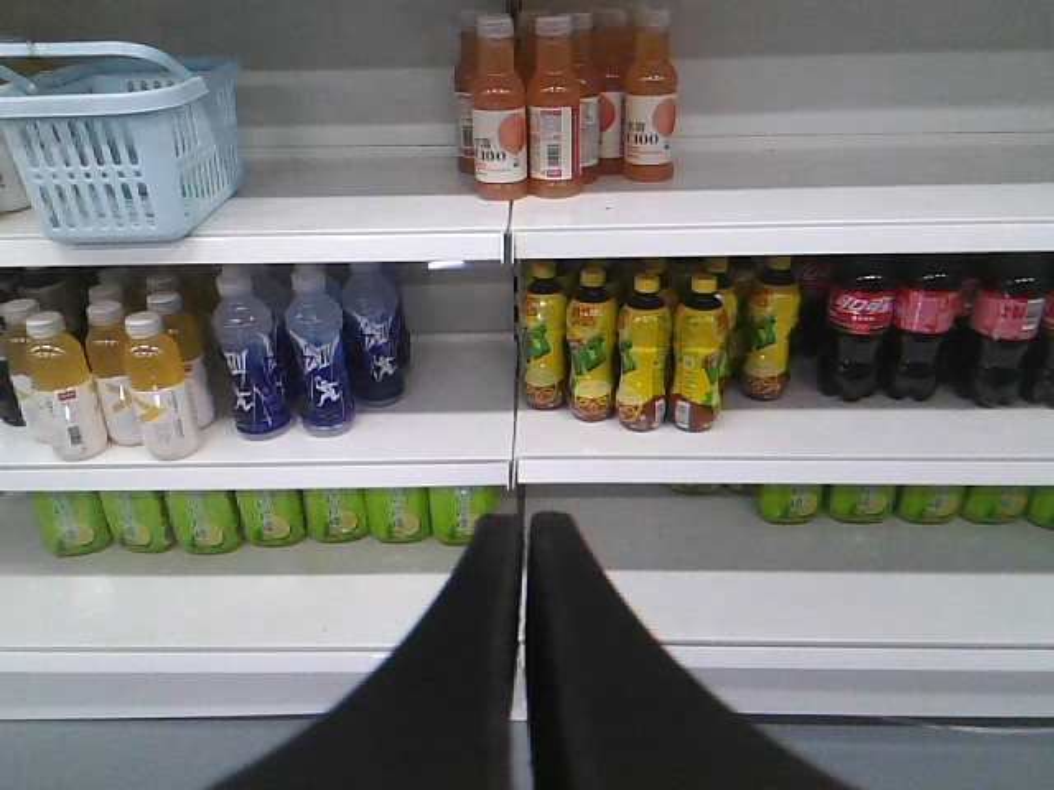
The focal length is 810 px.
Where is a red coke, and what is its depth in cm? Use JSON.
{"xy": [862, 295], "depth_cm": 103.4}
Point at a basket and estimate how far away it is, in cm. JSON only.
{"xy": [122, 144], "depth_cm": 79.4}
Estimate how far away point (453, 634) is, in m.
0.083
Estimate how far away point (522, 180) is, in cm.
97.2
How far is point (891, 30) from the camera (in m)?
1.091
